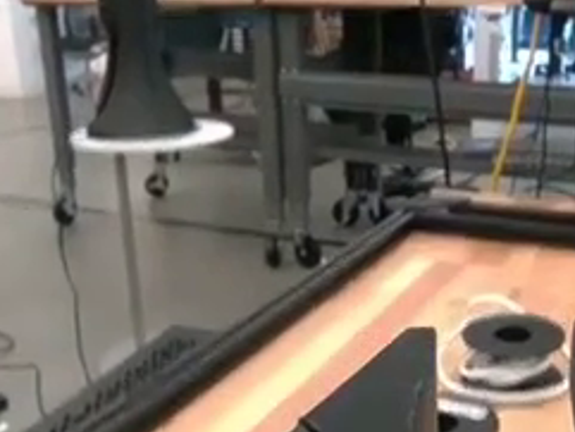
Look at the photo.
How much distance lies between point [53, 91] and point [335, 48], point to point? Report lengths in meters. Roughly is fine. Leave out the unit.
1.3
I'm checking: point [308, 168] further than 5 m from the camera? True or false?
false
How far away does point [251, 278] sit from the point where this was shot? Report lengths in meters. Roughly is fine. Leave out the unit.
2.8
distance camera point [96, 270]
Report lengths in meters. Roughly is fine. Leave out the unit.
3.0
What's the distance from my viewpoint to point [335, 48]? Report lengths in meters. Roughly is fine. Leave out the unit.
3.0
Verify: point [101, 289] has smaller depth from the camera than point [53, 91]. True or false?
true
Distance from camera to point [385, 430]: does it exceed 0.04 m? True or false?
true
